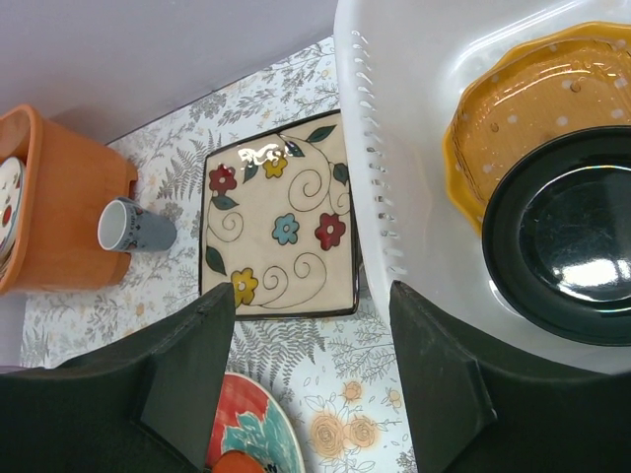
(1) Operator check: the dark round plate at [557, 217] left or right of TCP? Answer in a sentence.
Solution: With the gripper as reference, the dark round plate at [557, 217] sits to the right.
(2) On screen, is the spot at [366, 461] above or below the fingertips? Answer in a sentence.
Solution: The spot at [366, 461] appears below the fingertips in the photo.
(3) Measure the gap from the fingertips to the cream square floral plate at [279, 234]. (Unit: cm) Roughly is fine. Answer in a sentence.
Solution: The gap between the jaw tips and the cream square floral plate at [279, 234] is about 28 cm.
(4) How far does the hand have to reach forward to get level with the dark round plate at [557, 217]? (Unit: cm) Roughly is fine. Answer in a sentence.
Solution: The axial distance from the jaws to the dark round plate at [557, 217] is 12 cm.
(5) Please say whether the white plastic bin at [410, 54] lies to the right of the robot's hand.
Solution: yes
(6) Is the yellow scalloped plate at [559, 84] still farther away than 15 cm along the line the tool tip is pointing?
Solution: yes
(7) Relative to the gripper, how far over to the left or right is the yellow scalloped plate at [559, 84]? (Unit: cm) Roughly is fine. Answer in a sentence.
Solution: The horizontal offset in the image from the tool tip to the yellow scalloped plate at [559, 84] is 20 cm to the right.
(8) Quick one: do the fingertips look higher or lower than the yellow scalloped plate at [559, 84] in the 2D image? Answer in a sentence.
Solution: In the 2D image, the fingertips appear lower than the yellow scalloped plate at [559, 84].
